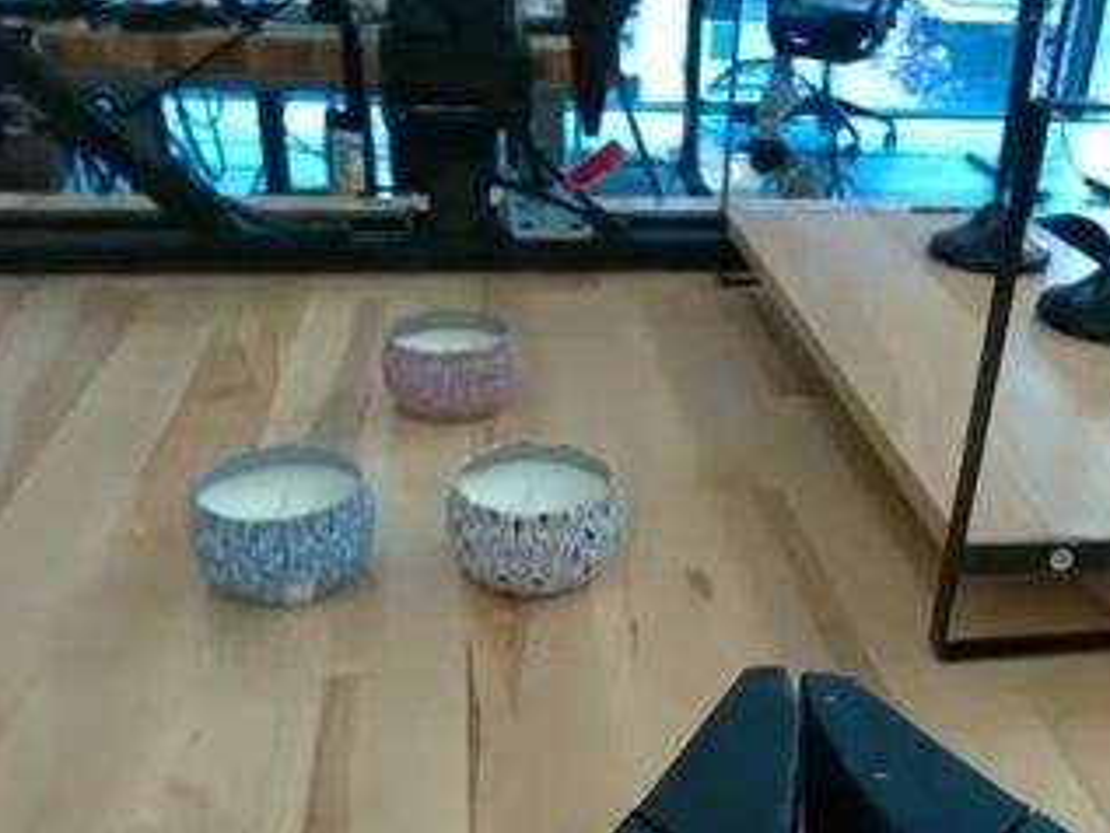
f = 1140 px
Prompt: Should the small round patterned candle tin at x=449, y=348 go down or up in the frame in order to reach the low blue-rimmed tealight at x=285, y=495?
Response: down

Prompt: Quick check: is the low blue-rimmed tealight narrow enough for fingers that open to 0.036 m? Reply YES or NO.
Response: NO

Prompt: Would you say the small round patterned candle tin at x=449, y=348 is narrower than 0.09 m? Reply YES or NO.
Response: YES

